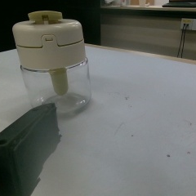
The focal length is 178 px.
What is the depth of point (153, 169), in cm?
16.6
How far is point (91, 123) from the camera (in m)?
0.23
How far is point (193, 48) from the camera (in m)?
1.44
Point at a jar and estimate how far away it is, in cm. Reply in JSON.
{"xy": [52, 60], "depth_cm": 19.9}
